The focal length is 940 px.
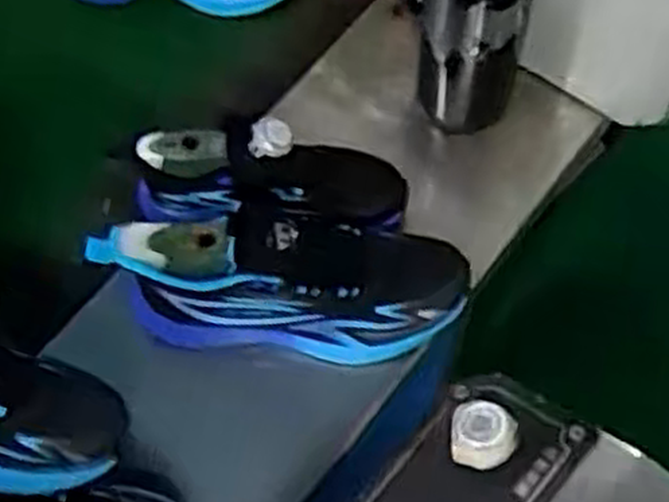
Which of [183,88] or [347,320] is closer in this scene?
[347,320]

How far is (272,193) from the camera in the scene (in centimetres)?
72.3

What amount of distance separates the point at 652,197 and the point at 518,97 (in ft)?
4.61

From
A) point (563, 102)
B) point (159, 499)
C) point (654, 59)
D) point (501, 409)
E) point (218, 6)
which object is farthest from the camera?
point (218, 6)

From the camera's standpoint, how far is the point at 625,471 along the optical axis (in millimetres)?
528

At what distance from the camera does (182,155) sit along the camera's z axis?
713mm

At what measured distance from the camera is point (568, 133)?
0.81m

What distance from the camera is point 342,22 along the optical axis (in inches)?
35.27

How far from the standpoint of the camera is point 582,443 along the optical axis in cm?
54.1

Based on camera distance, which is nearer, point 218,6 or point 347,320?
point 347,320

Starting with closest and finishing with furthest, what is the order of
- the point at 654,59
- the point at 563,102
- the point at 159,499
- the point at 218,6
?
the point at 159,499 → the point at 654,59 → the point at 563,102 → the point at 218,6

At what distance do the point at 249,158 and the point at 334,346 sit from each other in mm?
155

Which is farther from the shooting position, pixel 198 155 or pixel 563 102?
pixel 563 102

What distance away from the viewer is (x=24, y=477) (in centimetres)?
58.7

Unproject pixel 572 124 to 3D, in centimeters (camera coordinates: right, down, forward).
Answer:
(20.4, -10.8, 80.7)

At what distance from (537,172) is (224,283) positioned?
307 mm

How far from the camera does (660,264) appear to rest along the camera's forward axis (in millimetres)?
2098

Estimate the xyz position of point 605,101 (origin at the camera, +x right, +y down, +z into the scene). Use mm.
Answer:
(234, -129, 815)

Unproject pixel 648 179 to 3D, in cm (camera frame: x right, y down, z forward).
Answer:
(70.9, -16.1, 213.3)

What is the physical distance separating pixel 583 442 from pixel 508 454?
0.143 feet

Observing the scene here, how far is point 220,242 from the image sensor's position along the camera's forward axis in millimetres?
669

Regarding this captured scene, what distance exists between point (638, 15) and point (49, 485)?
0.56 metres

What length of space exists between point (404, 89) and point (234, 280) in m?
0.28
